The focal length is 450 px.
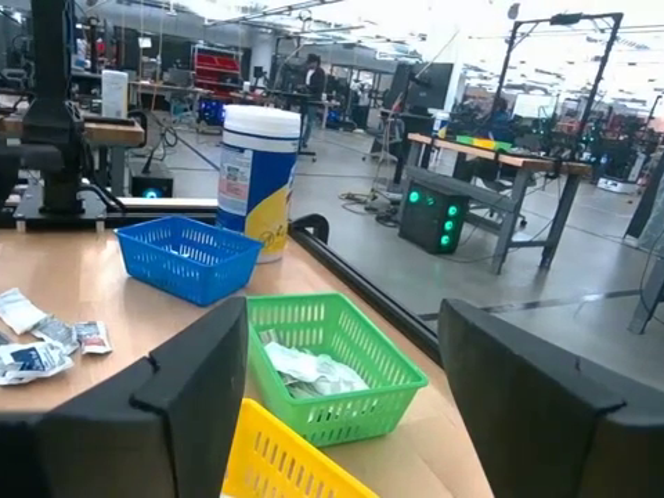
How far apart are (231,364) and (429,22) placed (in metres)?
4.73

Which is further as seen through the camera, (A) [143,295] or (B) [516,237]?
(B) [516,237]

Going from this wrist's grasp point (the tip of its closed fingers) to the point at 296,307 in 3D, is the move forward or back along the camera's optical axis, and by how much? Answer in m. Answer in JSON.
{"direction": "forward", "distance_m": 0.327}

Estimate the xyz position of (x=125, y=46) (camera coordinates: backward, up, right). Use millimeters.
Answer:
(-3533, 1659, -1690)

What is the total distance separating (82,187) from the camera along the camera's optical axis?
720 millimetres

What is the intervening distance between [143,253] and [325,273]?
0.27 metres

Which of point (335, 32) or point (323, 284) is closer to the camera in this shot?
point (323, 284)

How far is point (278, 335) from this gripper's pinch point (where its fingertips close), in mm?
339

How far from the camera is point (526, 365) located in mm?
73

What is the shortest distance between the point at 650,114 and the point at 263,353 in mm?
5155

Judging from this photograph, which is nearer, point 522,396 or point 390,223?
point 522,396

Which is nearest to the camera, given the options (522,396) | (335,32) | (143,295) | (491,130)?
(522,396)

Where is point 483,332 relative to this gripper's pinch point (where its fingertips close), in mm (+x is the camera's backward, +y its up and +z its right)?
(24, 3, 26)

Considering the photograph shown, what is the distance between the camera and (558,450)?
6.6 centimetres

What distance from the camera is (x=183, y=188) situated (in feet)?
9.33

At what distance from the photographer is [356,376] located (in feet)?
1.35

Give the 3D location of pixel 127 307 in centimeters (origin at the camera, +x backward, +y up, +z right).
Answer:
(-48.4, -6.6, -22.8)

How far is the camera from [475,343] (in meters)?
0.09

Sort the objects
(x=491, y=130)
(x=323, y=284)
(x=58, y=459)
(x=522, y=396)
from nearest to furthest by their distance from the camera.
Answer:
1. (x=58, y=459)
2. (x=522, y=396)
3. (x=323, y=284)
4. (x=491, y=130)

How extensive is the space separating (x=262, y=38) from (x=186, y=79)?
2.617ft

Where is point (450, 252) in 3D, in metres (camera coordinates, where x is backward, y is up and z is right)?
(-3.243, -0.024, 0.826)

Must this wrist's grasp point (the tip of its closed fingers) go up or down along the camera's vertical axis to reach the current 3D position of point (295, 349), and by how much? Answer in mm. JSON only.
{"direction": "down", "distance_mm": 82}

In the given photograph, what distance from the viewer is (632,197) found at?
14.909 ft

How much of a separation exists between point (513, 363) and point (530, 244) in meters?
3.51

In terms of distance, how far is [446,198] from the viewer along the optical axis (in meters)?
3.07

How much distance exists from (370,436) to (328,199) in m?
3.63

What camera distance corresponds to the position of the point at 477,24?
4204 mm
